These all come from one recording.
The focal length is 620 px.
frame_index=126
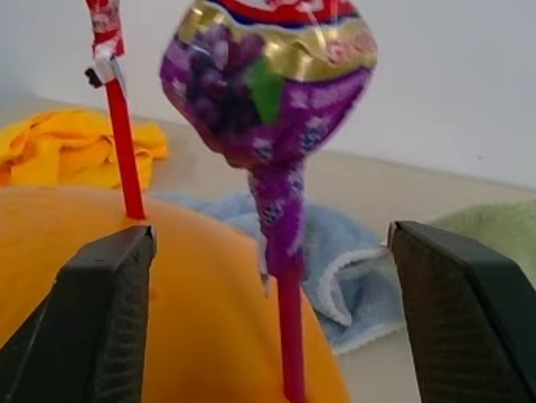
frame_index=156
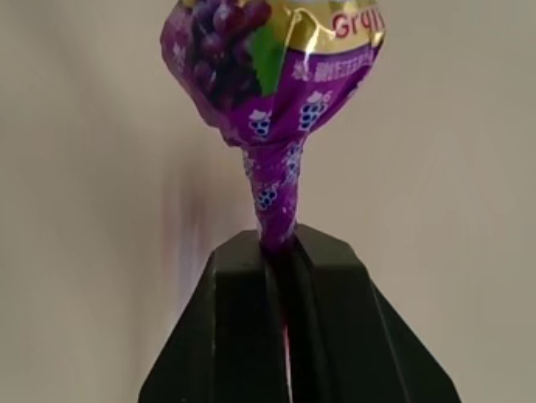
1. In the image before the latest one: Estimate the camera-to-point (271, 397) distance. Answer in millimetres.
Depth: 122 mm.
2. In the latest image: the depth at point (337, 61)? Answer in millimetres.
Somewhere near 73 mm.
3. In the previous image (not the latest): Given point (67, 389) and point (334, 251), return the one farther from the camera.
Point (334, 251) is more distant.
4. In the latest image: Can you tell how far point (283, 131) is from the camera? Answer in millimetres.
Roughly 76 mm.
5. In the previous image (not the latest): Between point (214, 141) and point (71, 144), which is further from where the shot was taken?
Farther: point (71, 144)
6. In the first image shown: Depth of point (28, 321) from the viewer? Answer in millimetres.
Depth: 71 mm.
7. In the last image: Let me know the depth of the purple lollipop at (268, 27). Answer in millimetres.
Close to 71 mm.
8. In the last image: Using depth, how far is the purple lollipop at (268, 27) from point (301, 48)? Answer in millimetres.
They're about 5 mm apart.
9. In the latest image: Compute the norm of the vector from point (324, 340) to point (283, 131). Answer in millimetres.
Close to 25 mm.
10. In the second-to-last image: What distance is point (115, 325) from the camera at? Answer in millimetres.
It's 72 mm away.
